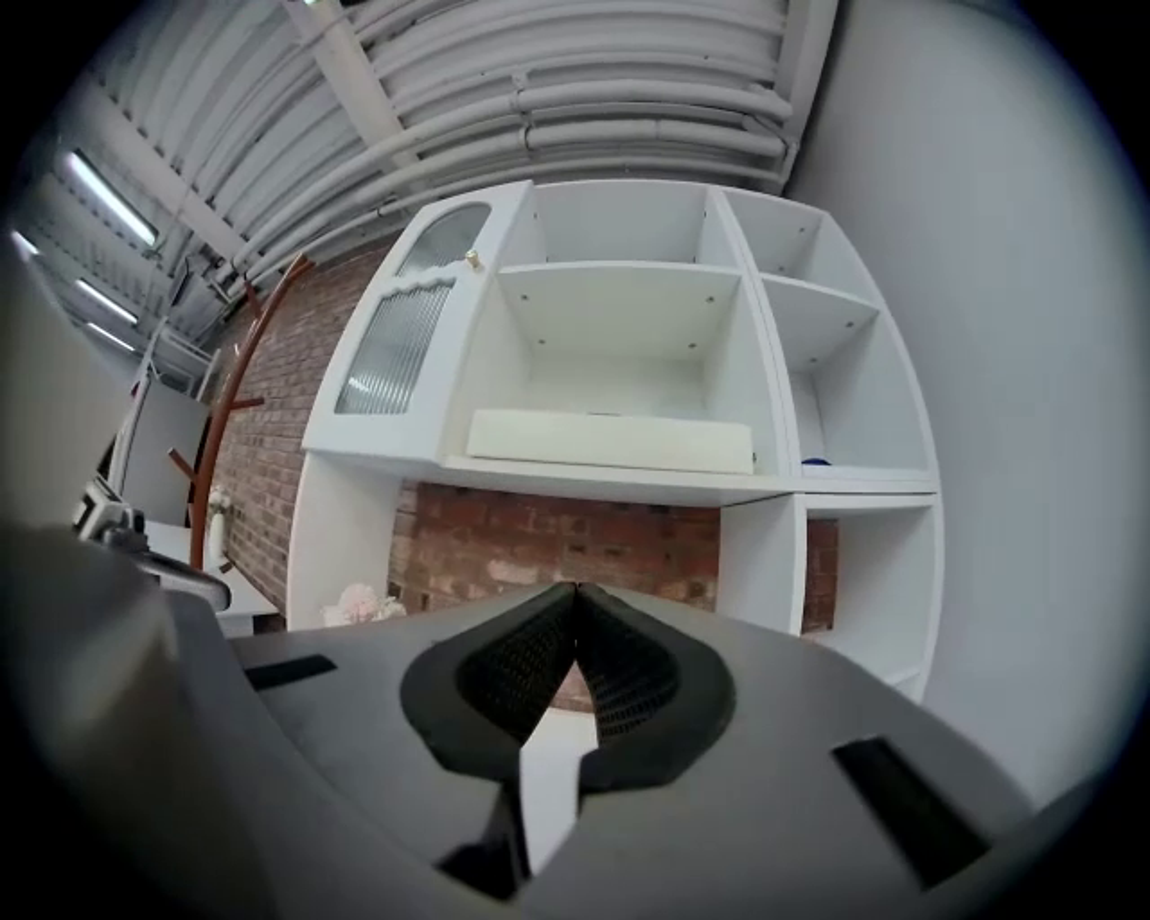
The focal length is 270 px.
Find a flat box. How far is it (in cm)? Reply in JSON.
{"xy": [611, 442], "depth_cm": 27.8}
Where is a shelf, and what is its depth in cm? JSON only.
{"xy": [592, 480], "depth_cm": 28.3}
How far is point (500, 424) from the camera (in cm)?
29.6
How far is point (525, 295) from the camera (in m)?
0.419
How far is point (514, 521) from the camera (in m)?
0.582
